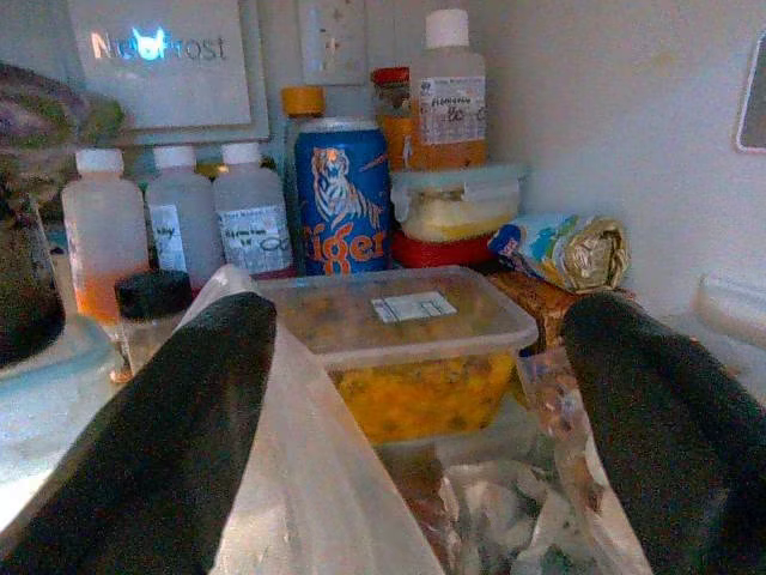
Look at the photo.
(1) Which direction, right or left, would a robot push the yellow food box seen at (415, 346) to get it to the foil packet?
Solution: right
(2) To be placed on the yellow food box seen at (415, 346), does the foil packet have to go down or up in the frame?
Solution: down
